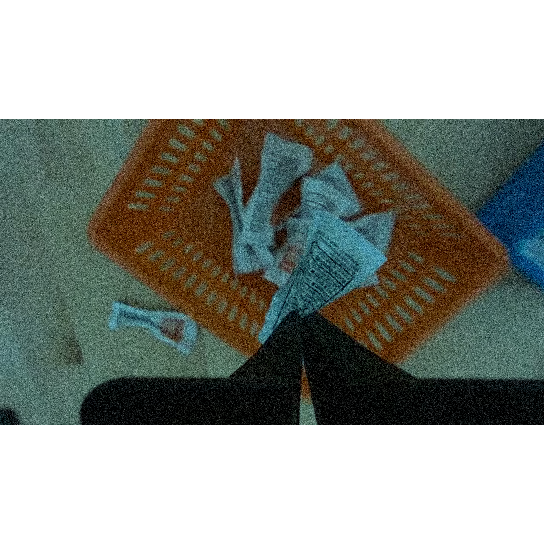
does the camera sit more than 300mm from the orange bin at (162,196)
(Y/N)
N

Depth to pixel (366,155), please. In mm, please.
approximately 121mm

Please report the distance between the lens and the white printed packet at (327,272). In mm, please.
approximately 107mm

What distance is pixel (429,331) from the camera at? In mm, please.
approximately 128mm

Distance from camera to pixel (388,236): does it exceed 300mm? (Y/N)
N

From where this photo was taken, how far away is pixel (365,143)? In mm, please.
approximately 113mm

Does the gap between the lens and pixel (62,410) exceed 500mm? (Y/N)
N

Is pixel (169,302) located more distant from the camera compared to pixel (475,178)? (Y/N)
N

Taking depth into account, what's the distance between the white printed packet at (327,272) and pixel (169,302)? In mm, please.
approximately 72mm

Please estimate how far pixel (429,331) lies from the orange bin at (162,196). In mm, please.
approximately 147mm

